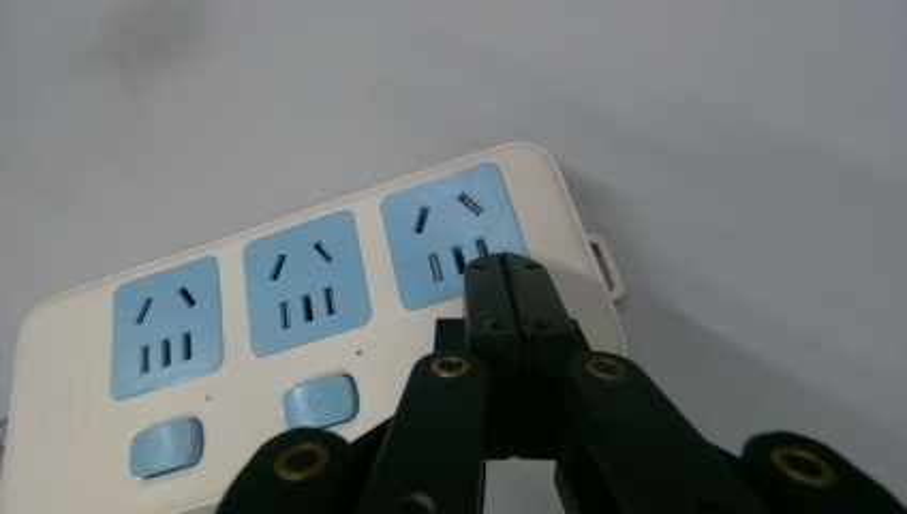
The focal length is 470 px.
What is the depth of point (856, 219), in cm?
12.9
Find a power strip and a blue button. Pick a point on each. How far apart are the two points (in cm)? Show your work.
Power strip: at (262, 335), depth ≈ 12.0 cm
Blue button: at (167, 444), depth ≈ 11.5 cm
Gap across the image ≈ 3.4 cm
Depth gap = 12.0 − 11.5 = 0.5 cm
Total distance = √(gap across the image² + depth gap²) = √(3.4² + 0.5²) = 3.4 cm
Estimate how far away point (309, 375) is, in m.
0.114
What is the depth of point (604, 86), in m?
0.158
